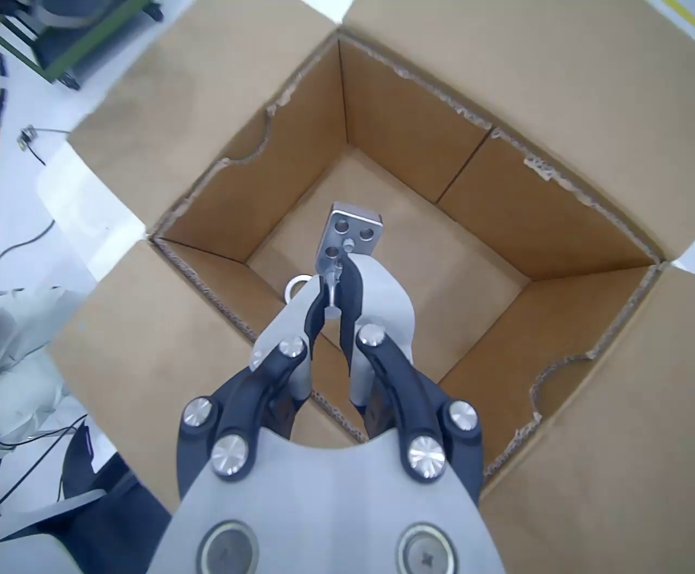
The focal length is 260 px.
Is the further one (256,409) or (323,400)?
(323,400)

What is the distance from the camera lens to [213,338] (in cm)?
18.3

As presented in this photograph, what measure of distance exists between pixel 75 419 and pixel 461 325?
0.898 meters

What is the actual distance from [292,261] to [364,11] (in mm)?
256

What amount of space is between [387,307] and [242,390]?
53 mm

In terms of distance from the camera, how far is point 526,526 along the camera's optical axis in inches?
5.49

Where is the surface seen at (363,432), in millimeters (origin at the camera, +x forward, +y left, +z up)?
(176, -19, -109)

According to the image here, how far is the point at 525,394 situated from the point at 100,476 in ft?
2.940

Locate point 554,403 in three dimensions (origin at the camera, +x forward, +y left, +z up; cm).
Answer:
(16.0, -14.6, -8.5)

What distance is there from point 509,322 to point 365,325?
26.8 cm

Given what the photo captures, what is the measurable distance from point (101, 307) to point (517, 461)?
12.32 inches

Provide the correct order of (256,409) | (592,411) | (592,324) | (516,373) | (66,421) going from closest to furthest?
(256,409)
(592,411)
(592,324)
(516,373)
(66,421)

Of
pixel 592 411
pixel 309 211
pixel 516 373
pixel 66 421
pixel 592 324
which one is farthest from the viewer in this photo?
pixel 66 421

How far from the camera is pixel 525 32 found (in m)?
0.157

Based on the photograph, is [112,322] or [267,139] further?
[267,139]

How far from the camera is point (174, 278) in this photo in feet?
0.634

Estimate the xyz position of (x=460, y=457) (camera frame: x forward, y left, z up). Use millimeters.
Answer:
(60, -31, -44)

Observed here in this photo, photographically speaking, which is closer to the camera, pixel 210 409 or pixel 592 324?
pixel 210 409

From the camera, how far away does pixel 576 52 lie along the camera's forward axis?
14.8cm

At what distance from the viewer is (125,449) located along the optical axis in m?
0.172

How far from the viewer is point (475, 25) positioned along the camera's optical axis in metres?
0.166

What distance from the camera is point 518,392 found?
0.623 feet

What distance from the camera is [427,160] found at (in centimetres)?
26.3
